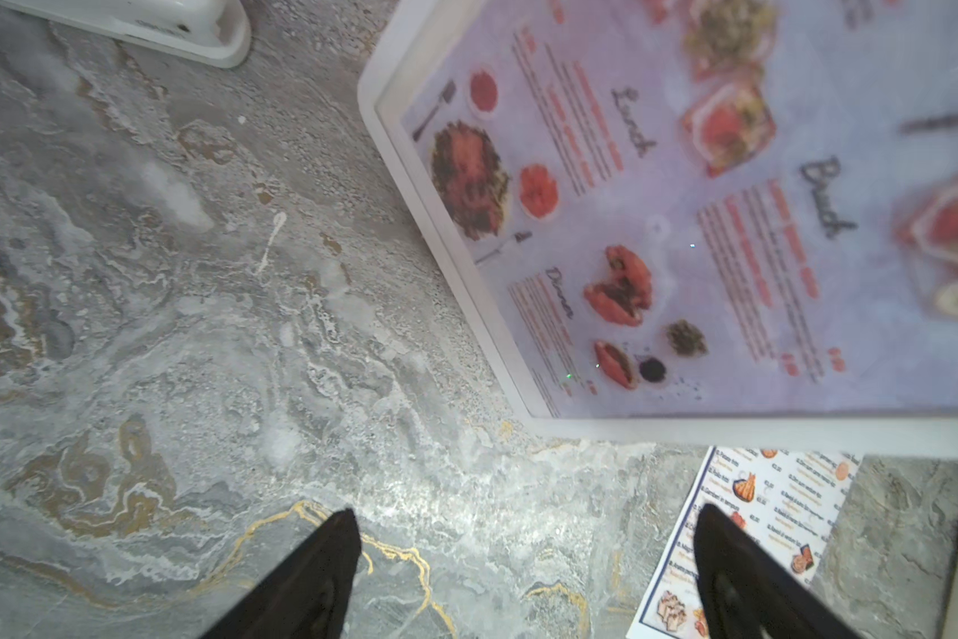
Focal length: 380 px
* **end effector lateral offset to the lilac menu at 755,226:** 5 centimeters to the right.
* **the lilac menu at 755,226 above/below tool axis (wrist cam):** 6 centimeters up.
* **camera-to-lilac menu at 755,226 distance:** 9 centimeters.
